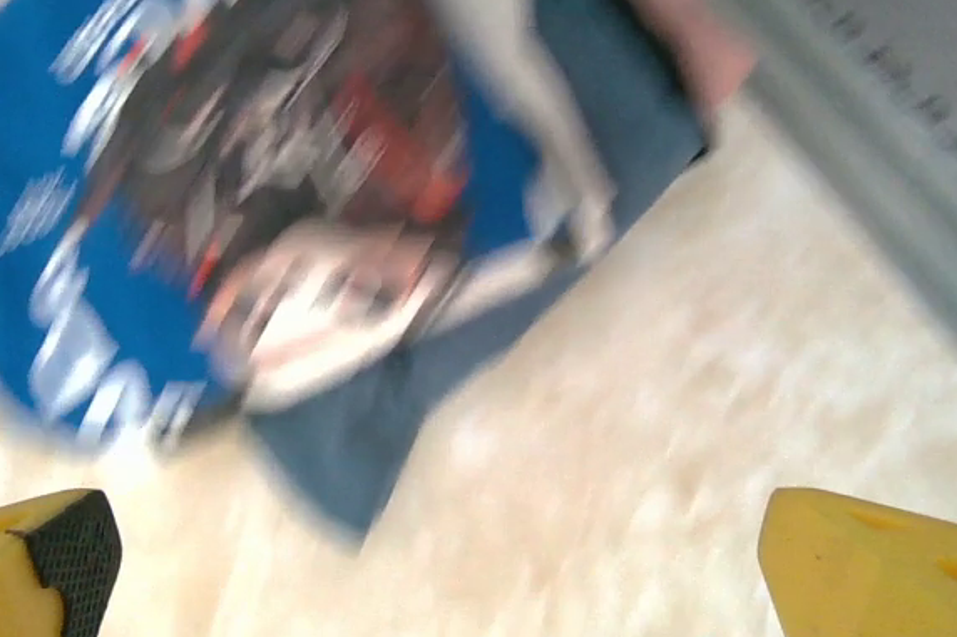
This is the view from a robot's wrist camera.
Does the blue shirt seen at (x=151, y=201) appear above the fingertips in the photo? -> yes
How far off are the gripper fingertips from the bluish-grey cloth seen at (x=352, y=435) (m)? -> approximately 0.175 meters
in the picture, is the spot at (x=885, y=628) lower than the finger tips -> yes
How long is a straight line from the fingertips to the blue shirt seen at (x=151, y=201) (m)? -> approximately 0.193 meters
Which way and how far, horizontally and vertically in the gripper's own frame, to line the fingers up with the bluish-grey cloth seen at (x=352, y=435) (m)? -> 0.033 meters to the left and 0.100 meters down
